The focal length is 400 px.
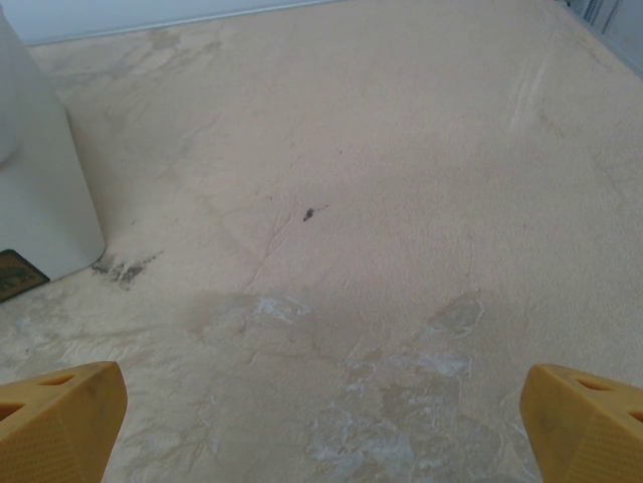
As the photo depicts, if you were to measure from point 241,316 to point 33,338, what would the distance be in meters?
0.096

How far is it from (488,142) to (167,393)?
210mm

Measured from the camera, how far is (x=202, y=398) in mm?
155

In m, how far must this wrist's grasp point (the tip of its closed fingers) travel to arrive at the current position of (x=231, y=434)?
0.073

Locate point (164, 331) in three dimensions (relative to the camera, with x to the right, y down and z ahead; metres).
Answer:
(-0.069, 0.041, 0.174)

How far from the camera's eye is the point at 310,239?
0.198 metres

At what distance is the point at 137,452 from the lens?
145 millimetres

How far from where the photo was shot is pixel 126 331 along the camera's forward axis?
176mm

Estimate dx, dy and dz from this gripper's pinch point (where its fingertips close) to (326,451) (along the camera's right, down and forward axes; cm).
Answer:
(0.2, 4.2, 4.6)

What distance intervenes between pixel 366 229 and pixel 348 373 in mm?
72

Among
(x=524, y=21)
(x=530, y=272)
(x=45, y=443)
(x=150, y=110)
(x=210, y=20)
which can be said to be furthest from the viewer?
(x=210, y=20)

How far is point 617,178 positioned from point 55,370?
0.284 m

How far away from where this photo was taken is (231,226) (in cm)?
20.8

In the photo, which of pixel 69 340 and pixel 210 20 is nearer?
pixel 69 340

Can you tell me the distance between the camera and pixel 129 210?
0.222 m

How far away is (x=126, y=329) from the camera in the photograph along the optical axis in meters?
0.177

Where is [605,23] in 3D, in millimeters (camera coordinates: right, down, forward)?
(256, -192, 352)

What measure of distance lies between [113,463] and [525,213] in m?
0.208

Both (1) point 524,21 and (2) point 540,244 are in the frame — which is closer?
(2) point 540,244

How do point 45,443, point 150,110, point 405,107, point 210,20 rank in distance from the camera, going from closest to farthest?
1. point 45,443
2. point 405,107
3. point 150,110
4. point 210,20

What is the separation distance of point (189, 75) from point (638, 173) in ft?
0.981

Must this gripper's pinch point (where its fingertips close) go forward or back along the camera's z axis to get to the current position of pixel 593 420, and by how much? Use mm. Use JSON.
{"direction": "back", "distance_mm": 23}

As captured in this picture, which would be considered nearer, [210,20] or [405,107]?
[405,107]

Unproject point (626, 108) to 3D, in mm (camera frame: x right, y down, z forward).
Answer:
(184, -78, 235)

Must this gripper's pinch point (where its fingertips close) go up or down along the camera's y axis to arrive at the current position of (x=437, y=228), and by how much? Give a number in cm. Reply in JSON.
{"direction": "up", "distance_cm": 3.9}

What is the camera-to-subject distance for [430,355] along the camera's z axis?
15.7 centimetres

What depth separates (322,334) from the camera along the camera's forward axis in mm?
167
